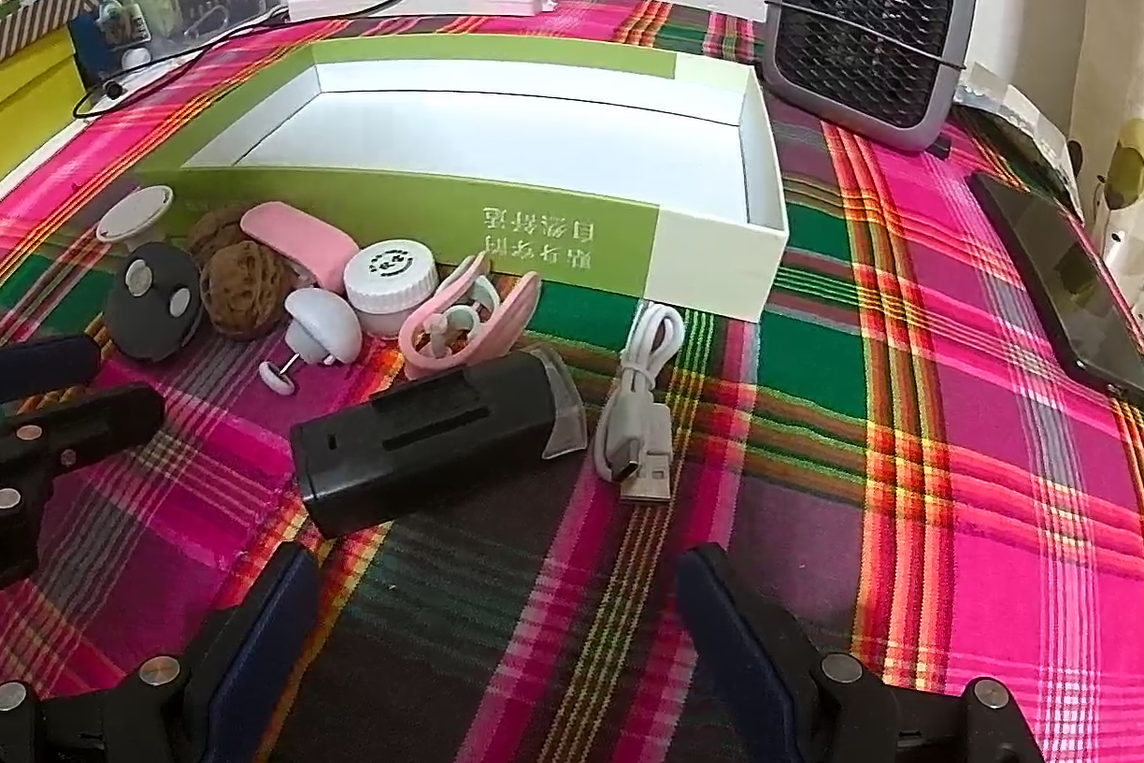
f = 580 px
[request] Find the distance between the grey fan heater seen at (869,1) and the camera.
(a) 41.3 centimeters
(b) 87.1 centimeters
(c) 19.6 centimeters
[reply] c
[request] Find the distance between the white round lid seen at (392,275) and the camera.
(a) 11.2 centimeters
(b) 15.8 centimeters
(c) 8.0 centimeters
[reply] b
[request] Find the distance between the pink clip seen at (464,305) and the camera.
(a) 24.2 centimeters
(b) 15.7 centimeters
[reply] b
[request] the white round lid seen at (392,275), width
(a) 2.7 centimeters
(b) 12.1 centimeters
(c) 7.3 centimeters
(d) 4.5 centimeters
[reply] a
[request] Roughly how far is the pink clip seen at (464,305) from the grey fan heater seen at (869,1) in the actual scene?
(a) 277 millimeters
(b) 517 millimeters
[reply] a
